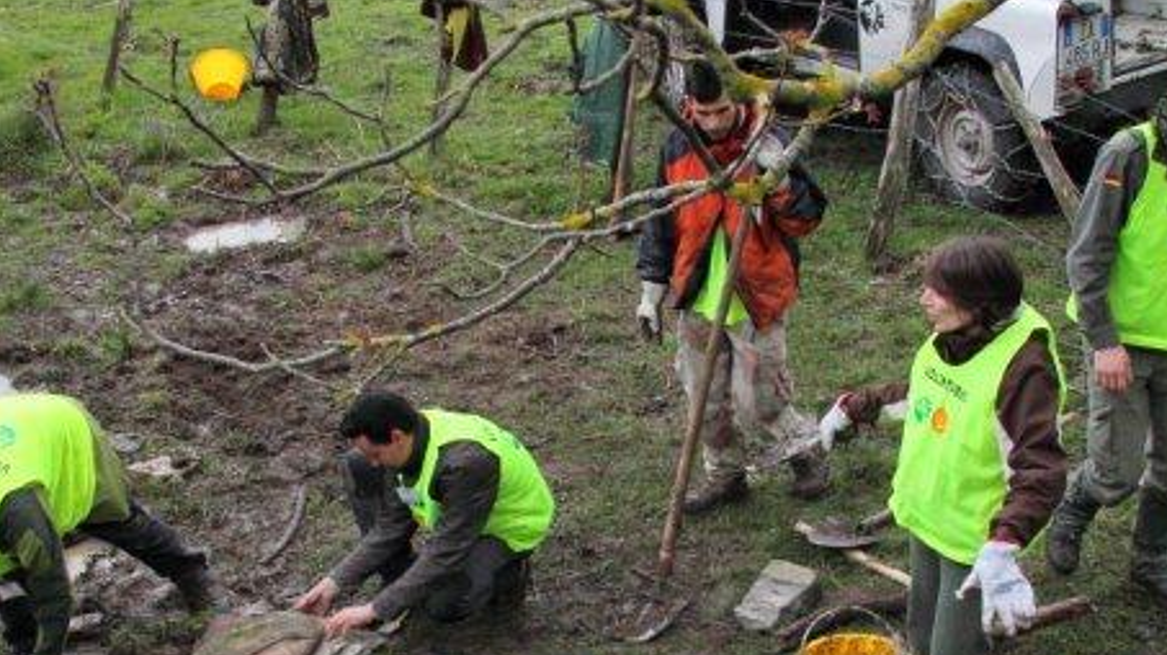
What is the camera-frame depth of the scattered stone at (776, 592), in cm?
579.3
